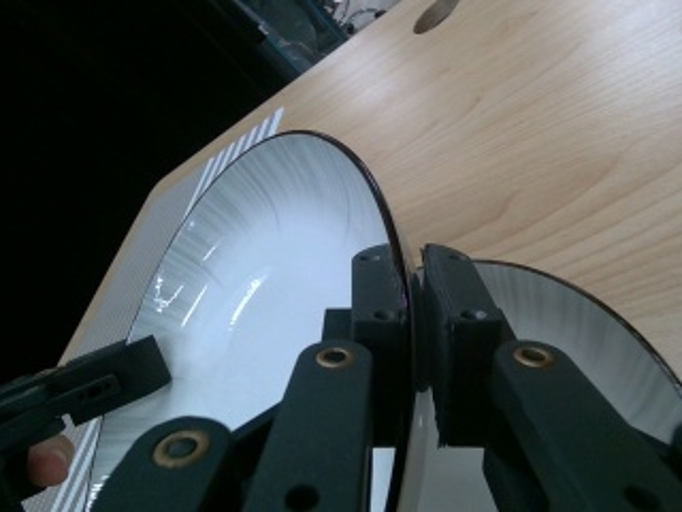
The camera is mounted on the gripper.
depth at point 342,237 (inches): 6.7
point 653,293 observed depth (inches): 6.4
point 619,92 camera depth (inches): 8.7
point 472,357 observed depth (inches): 2.9
Distance (point 653,293, point 342,237) (inches): 4.6
point 212,276 z-depth (inches): 8.1
depth at point 401,387 (inches): 3.0
